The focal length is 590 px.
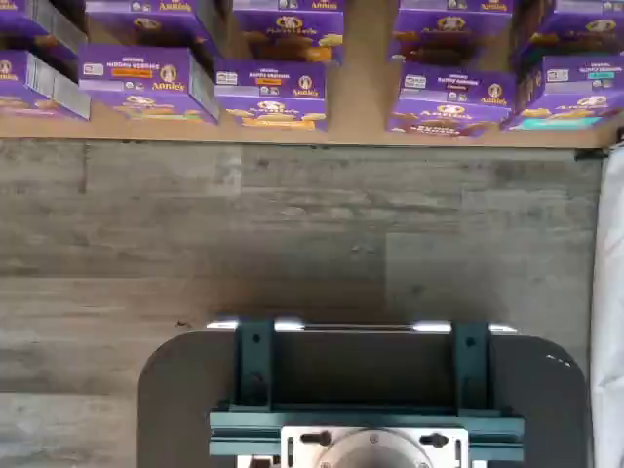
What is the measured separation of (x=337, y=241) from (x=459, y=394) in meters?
0.421

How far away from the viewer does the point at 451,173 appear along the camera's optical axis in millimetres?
976

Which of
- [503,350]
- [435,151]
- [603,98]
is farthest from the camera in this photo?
[435,151]

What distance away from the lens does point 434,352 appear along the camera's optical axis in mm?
655

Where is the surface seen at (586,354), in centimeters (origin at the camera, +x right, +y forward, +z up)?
(43.5, 96.9, -17.9)

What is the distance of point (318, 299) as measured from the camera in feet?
3.228

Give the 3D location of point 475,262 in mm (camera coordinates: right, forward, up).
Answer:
(257, 975, -30)

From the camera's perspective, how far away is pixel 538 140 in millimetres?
913

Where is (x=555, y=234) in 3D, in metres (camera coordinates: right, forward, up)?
(0.386, 0.970, 0.017)

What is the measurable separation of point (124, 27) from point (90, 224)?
1.163 feet

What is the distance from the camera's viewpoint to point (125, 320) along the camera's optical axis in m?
0.994

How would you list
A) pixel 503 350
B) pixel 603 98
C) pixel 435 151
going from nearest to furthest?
pixel 503 350 < pixel 603 98 < pixel 435 151

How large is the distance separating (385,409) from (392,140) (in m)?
0.448

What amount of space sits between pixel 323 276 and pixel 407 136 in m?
0.265

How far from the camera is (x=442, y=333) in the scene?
0.656 meters

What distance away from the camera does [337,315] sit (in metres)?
0.983

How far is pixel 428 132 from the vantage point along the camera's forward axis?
87.9cm

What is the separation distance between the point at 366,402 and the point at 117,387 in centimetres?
52.4

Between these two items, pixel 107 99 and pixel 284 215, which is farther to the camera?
pixel 284 215

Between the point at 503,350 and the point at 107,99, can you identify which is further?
the point at 107,99

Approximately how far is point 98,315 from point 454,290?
0.598 meters

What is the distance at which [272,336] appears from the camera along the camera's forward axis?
637 millimetres

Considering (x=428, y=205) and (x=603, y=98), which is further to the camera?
(x=428, y=205)
